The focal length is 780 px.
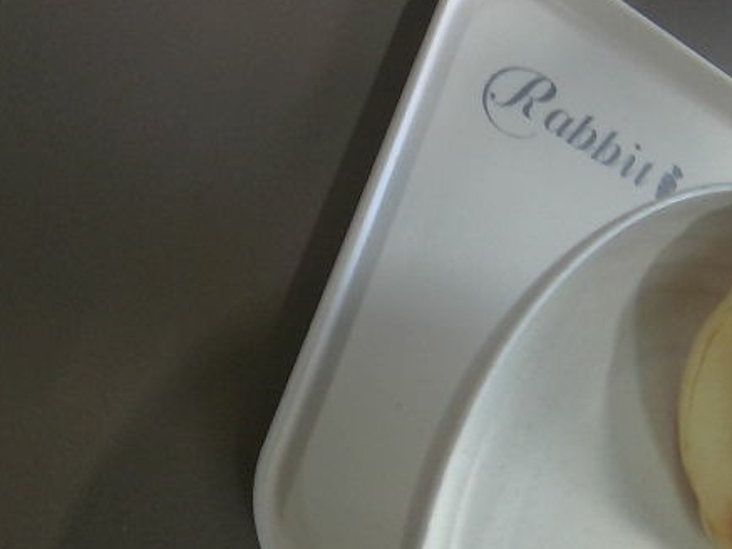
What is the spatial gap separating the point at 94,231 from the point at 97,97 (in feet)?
0.121

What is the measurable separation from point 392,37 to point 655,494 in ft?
0.501

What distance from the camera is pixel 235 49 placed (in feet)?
0.737

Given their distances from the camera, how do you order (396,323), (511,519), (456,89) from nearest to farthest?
(511,519), (396,323), (456,89)

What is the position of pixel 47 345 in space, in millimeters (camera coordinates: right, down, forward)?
(-80, 18, 194)

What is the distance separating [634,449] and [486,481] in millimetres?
41

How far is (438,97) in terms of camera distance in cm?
25.2

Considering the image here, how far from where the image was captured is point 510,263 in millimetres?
255

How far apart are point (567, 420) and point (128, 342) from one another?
111 millimetres

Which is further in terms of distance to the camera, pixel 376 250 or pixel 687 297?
pixel 376 250

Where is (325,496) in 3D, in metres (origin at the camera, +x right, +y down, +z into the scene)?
(-0.011, 0.061, 0.217)

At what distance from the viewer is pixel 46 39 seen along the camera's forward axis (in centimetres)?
20.2

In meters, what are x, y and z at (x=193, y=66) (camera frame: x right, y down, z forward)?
(-0.049, -0.060, 0.219)

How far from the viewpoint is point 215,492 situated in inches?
8.15

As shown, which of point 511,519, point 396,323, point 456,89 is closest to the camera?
point 511,519

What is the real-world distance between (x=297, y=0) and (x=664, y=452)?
0.163 meters

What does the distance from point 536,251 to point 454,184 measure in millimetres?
37

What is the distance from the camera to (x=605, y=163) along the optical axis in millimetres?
279

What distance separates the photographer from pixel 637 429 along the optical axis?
0.192 meters

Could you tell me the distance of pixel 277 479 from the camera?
0.211 meters

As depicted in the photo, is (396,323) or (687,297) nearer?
(687,297)

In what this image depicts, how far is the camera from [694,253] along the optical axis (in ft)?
0.645

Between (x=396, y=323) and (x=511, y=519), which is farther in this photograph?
(x=396, y=323)
